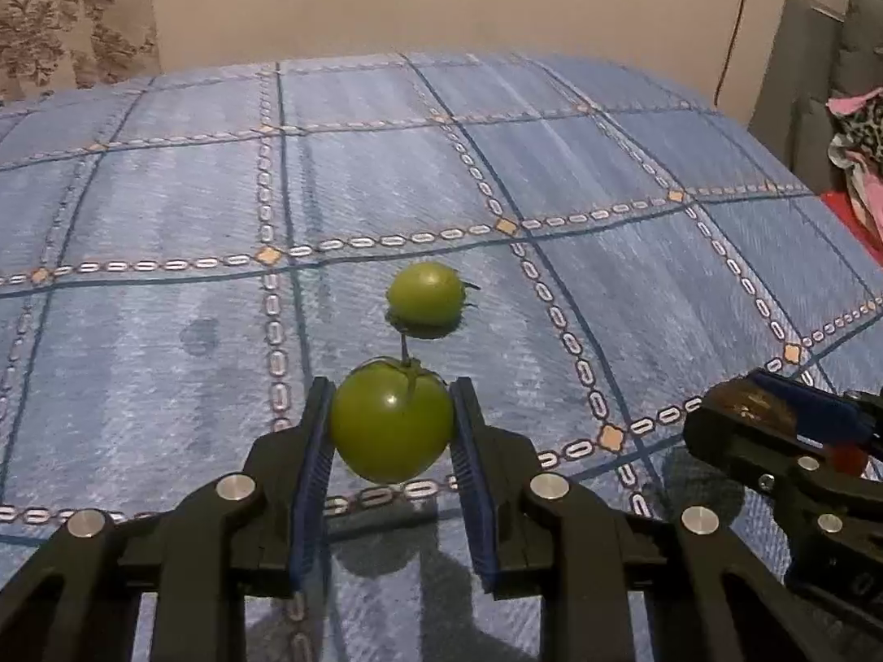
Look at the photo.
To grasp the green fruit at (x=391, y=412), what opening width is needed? That'd be about 28 mm.
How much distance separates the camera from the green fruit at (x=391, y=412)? 103 mm or so.
